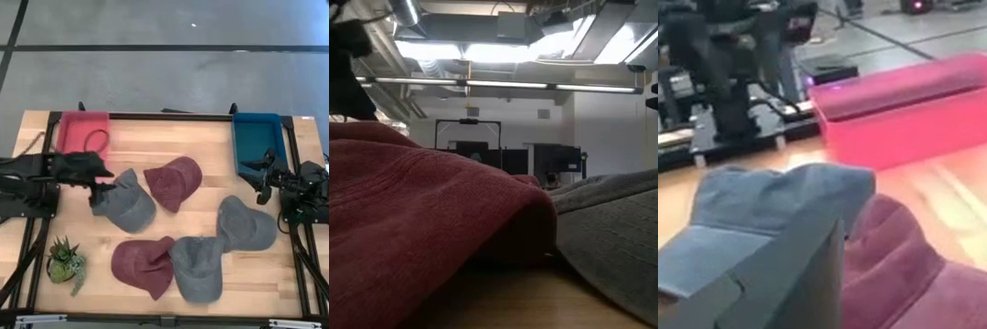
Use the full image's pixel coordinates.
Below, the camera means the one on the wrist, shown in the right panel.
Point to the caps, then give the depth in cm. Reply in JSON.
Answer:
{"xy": [940, 298], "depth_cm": 31.7}

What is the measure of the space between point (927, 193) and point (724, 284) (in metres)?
0.470

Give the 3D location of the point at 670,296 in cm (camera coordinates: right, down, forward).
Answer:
(-12.0, 10.6, 46.2)

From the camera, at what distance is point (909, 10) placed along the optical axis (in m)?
4.594

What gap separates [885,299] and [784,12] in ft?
1.032

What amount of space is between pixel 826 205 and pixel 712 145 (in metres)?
0.329

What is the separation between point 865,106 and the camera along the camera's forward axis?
699mm

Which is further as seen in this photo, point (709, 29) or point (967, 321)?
point (709, 29)

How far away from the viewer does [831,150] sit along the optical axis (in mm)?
624

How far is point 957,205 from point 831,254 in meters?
0.424

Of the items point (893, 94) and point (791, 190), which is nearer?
point (791, 190)

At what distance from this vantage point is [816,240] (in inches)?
3.50

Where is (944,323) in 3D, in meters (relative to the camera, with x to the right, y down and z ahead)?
(0.068, 0.089, 0.301)

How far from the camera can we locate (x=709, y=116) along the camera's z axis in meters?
0.832

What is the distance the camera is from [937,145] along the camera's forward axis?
0.600 metres

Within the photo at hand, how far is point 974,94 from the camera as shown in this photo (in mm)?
583

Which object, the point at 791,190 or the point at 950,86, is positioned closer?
the point at 791,190

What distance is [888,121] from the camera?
578mm
